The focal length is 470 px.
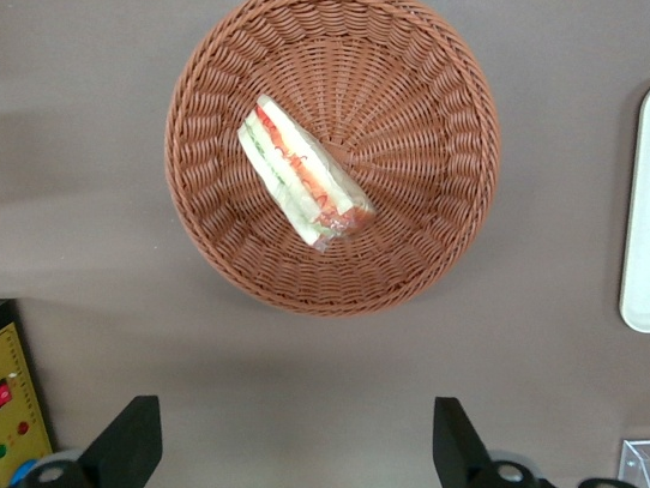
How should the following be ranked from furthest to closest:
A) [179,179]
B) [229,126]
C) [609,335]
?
[609,335]
[229,126]
[179,179]

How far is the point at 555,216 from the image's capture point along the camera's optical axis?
468 millimetres

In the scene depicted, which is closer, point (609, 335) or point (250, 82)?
point (250, 82)

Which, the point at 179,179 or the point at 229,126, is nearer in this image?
the point at 179,179

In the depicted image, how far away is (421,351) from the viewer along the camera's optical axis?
522 mm

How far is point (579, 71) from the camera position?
427 millimetres

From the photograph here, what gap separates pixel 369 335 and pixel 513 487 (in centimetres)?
42.5

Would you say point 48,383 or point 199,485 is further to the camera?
point 199,485

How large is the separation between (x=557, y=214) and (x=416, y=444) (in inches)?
12.46

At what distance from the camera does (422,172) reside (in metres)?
0.446

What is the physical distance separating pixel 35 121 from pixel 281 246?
27.1 cm

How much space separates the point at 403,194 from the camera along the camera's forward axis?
17.88 inches

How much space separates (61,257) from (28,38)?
0.708 ft

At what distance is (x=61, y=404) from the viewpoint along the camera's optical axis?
566 mm

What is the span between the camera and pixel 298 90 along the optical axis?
17.01 inches

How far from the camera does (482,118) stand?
1.265 ft

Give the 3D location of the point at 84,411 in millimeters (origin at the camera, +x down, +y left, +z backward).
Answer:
(206, 294, -568)

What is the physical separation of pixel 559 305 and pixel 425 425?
21.0 cm

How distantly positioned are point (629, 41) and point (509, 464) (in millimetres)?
457

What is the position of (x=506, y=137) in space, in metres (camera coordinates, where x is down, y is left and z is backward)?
(-0.103, -0.176, -0.447)

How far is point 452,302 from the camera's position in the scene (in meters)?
0.502

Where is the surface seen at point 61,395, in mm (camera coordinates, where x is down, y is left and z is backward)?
(183, 318, -562)

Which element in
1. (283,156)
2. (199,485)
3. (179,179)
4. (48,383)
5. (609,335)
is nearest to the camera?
(283,156)
